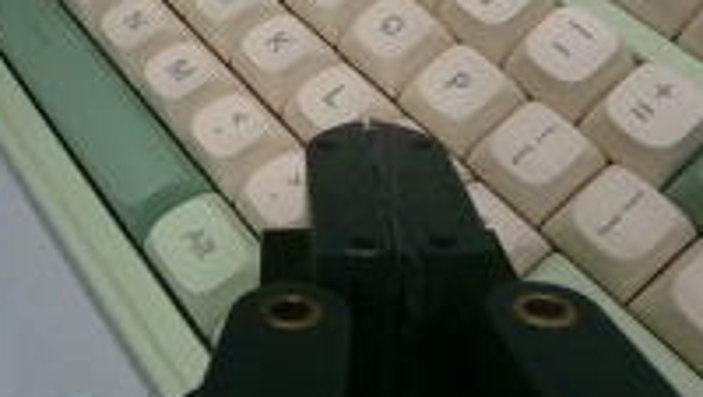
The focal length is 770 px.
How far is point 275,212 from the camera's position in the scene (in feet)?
0.44

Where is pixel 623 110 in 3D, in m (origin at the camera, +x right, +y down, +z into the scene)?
(0.046, -0.015, 0.132)

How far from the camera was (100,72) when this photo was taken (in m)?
0.16

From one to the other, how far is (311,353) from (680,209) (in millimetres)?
86

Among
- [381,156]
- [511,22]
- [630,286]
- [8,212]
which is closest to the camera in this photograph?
[381,156]

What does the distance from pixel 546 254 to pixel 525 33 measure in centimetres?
4.3

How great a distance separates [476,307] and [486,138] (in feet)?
0.23

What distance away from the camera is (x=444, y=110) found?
0.459 ft

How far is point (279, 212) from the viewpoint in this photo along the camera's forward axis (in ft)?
0.44

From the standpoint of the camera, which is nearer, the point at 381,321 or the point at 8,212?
the point at 381,321

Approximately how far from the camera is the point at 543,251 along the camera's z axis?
0.13 metres

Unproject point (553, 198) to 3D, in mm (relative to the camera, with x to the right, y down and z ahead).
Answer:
(33, 0, 130)

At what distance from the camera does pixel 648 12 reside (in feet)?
0.47

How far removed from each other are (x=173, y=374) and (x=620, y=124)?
86mm

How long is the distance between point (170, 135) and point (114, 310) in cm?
3.7

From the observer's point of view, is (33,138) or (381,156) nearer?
(381,156)

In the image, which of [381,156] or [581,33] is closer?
[381,156]

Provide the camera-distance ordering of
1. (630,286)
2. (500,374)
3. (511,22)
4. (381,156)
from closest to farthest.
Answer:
1. (500,374)
2. (381,156)
3. (630,286)
4. (511,22)

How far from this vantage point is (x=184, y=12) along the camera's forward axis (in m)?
0.17

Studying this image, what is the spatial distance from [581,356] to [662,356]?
0.06m

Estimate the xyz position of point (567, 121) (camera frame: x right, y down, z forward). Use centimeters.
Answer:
(3.9, -1.4, 13.9)

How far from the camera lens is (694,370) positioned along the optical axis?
0.12m

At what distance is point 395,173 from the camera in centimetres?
9.2
